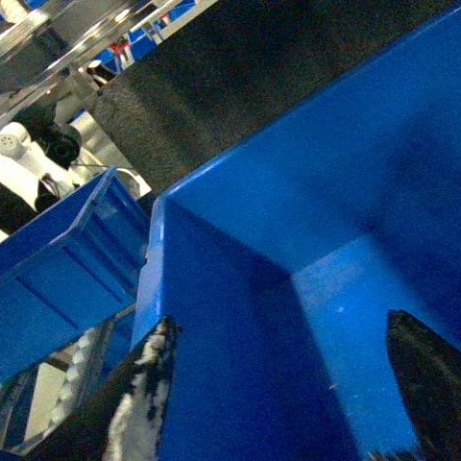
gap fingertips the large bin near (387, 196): 34.8 centimetres.
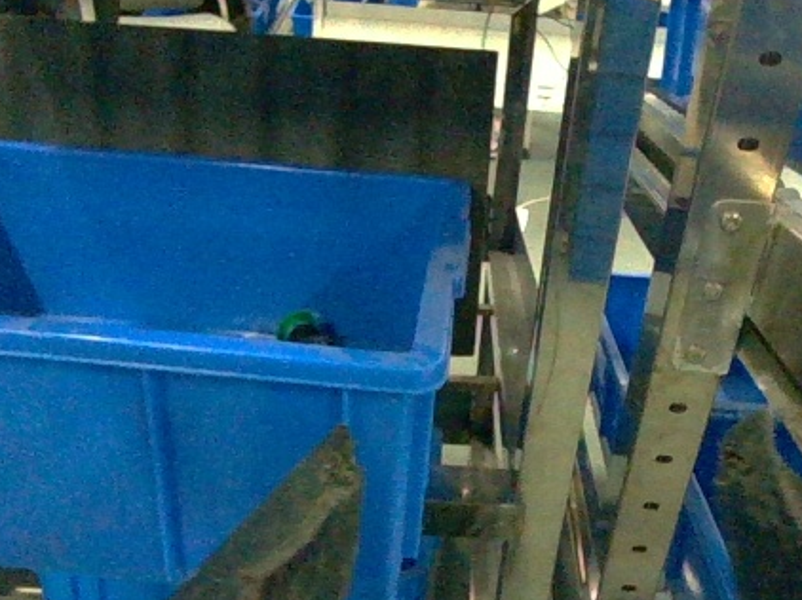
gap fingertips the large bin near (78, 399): 34.3 centimetres.
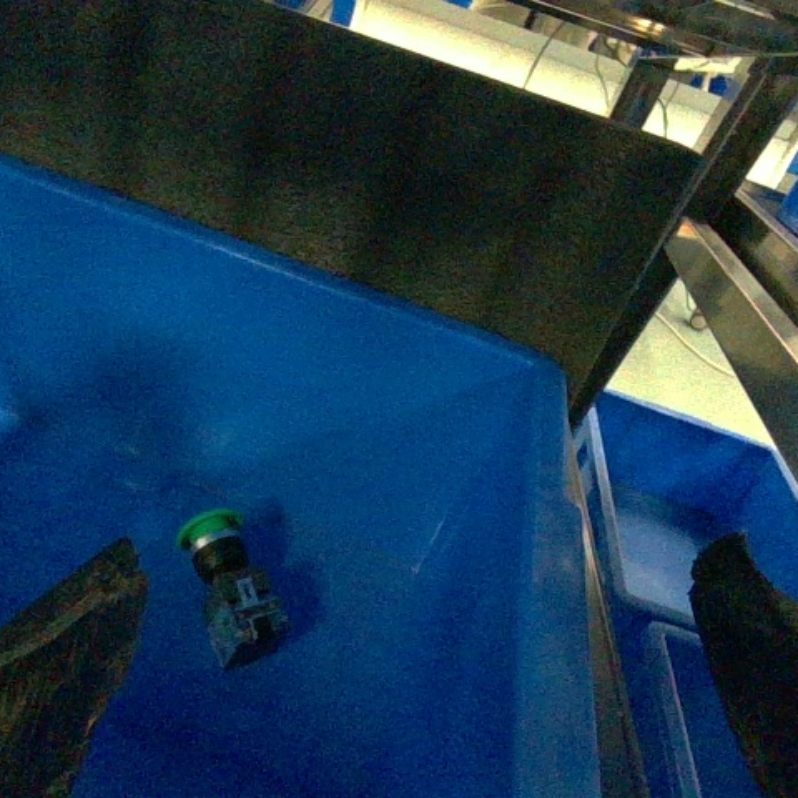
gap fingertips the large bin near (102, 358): 33.2 centimetres.
